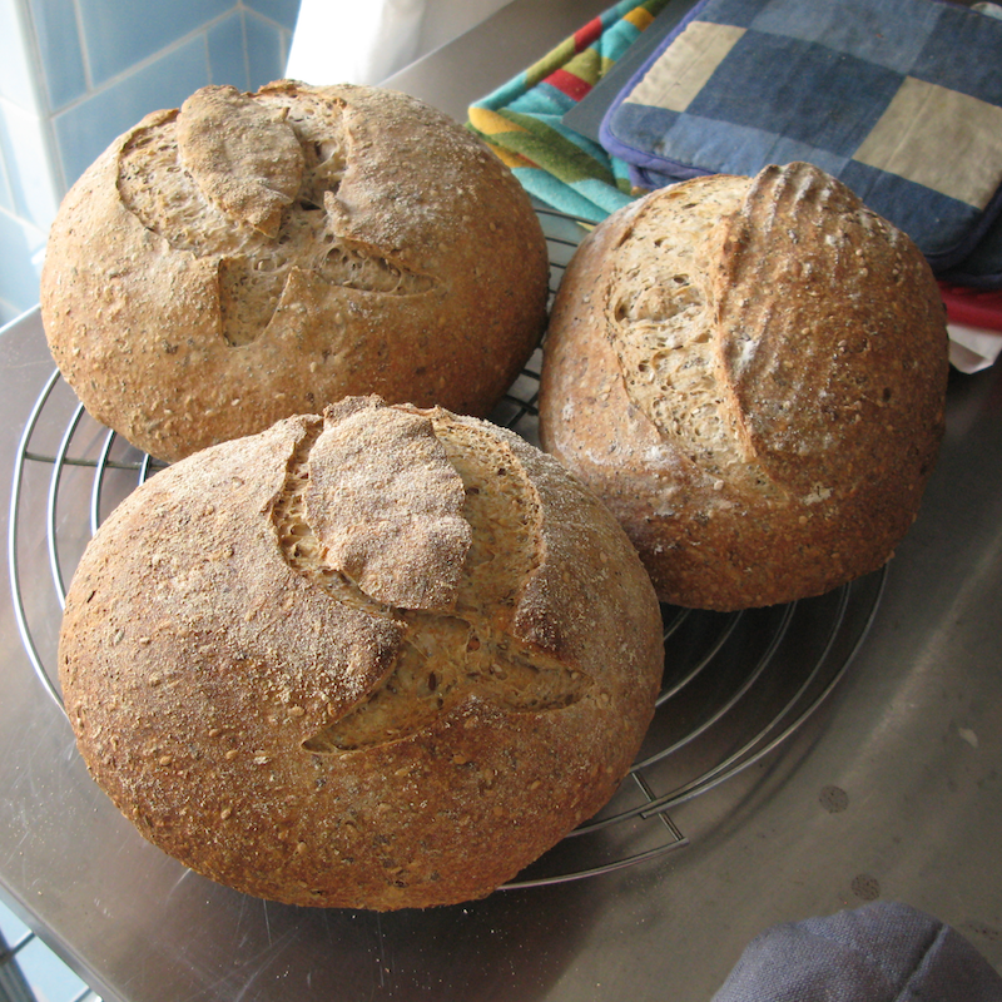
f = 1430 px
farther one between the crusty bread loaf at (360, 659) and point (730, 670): point (730, 670)
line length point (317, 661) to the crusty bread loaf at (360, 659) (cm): 1.4
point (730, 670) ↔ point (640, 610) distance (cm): 9.8
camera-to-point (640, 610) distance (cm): 51.7
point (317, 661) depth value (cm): 46.2
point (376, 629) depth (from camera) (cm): 46.5
